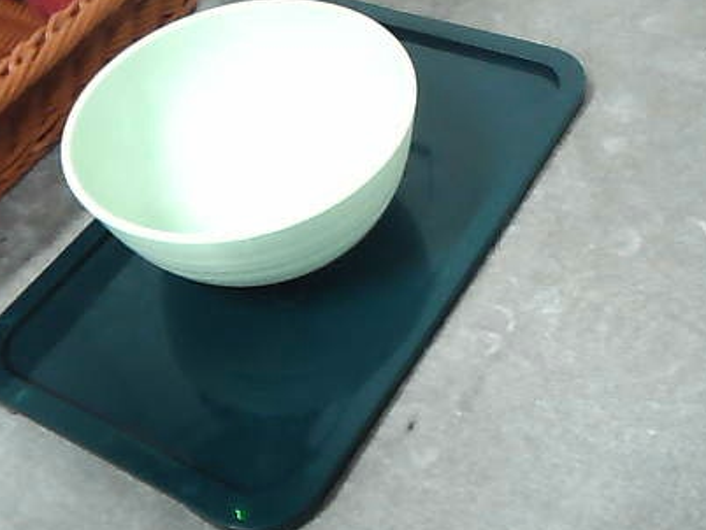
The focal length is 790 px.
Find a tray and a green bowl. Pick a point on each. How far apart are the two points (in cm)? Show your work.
Tray: pixel (234, 397), depth ≈ 29.8 cm
Green bowl: pixel (234, 146), depth ≈ 34.8 cm
Offset in the image plane ≈ 10.9 cm
Depth offset = 34.8 − 29.8 = 5.0 cm
Straight-line distance = √(offset in the image plane² + depth offset²) = √(10.9² + 5.0²) = 12.0 cm
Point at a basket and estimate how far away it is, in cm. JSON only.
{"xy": [4, 69], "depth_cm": 32.6}
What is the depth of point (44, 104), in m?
0.36
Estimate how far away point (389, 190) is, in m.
0.29
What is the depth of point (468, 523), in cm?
26.5
